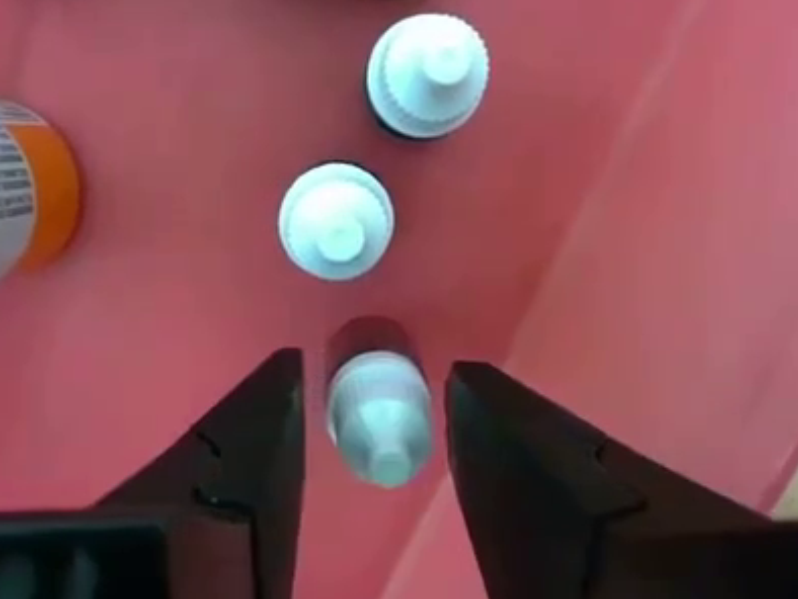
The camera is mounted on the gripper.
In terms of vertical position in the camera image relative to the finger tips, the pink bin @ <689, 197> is further up.
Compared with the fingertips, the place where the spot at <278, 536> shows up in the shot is lower.
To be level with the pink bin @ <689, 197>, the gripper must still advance 36 millimeters.
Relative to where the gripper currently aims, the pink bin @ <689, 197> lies 66 millimeters right and 23 millimeters up.
